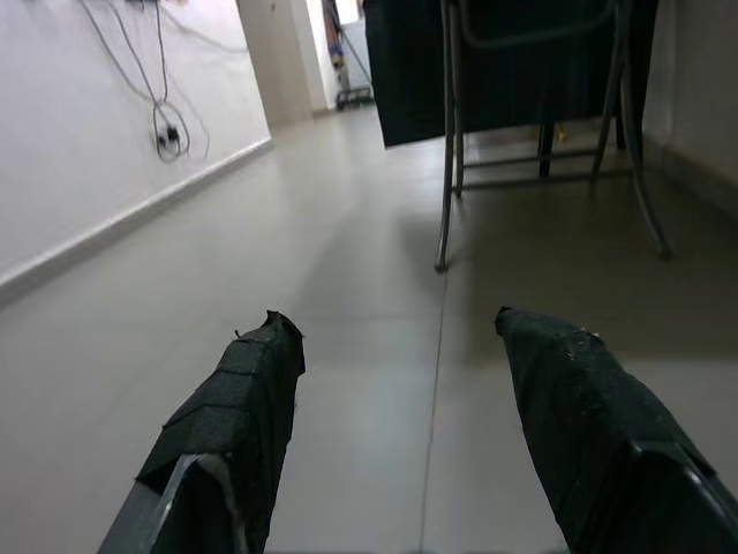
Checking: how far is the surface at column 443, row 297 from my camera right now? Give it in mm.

979 mm or so.

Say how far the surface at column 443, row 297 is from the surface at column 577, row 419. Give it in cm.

I get 91.6 cm.

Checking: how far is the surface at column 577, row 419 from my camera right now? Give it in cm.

The camera is 7.1 cm from the surface at column 577, row 419.

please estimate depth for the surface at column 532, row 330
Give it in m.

It's about 0.089 m away.

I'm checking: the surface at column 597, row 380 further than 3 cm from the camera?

Yes

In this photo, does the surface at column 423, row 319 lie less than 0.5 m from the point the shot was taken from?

No

